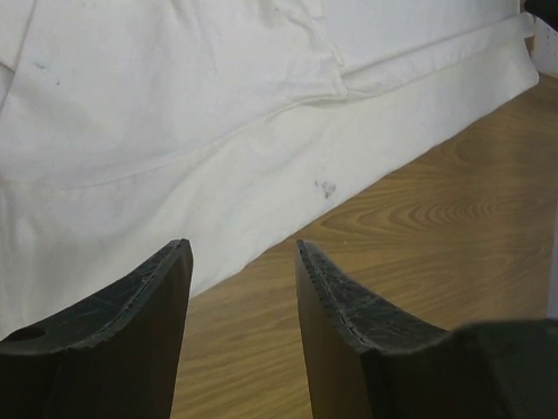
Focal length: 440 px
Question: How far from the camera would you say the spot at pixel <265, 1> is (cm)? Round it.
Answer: Estimated at 28 cm.

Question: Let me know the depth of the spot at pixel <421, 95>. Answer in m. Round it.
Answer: That's 0.42 m.

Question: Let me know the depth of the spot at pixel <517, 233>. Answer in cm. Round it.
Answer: I'd say 64 cm.

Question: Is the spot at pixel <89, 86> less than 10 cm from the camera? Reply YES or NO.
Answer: NO

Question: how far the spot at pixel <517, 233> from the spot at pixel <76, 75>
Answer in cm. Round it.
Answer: The distance is about 62 cm.

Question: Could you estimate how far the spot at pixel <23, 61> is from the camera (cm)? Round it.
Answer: About 19 cm from the camera.

